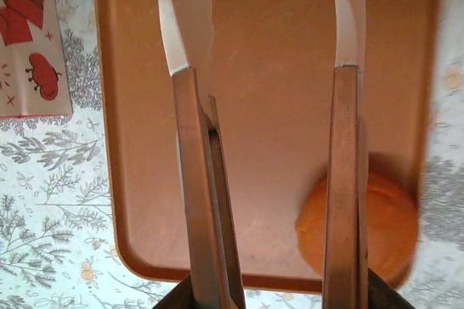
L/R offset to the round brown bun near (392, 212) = right: 3.3 inches
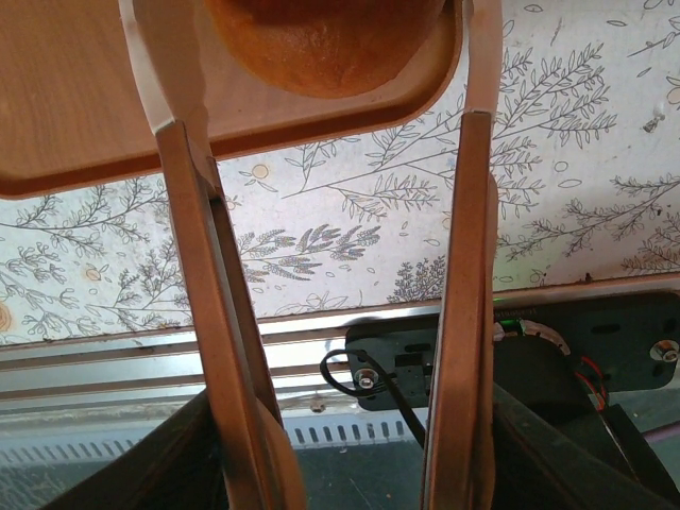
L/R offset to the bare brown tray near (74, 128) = left: 5.5 inches
